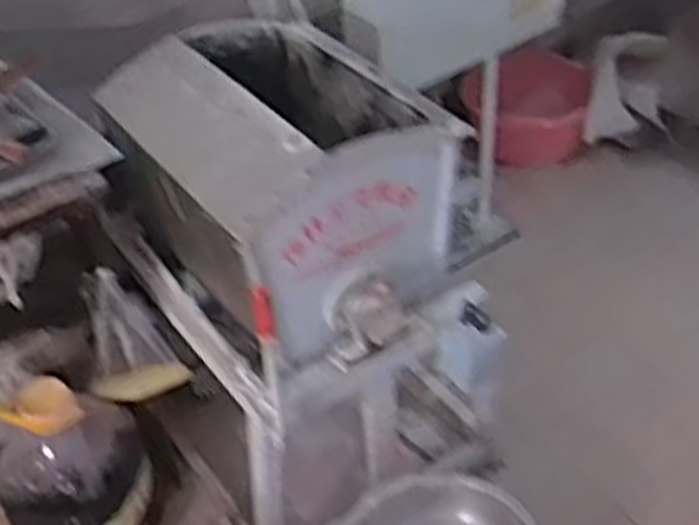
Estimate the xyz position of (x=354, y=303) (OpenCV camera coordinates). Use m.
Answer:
(0.007, 0.071, 1.582)

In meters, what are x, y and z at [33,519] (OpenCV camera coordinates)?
(-0.637, 0.517, 1.833)

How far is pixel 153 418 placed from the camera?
2.033m

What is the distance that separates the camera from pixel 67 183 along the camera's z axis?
1535 mm

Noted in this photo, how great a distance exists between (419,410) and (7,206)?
115.7cm

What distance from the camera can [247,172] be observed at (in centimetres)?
140.6

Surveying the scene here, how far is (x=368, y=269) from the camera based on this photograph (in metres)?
1.610

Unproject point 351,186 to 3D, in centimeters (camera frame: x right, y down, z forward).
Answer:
(0.3, -12.1, 149.8)

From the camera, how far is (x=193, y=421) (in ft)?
6.874

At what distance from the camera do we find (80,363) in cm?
222.2

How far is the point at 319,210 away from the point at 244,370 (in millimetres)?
300

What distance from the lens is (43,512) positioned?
1.815 meters

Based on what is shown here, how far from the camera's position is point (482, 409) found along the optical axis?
2.115 metres

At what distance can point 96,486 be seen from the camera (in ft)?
5.548
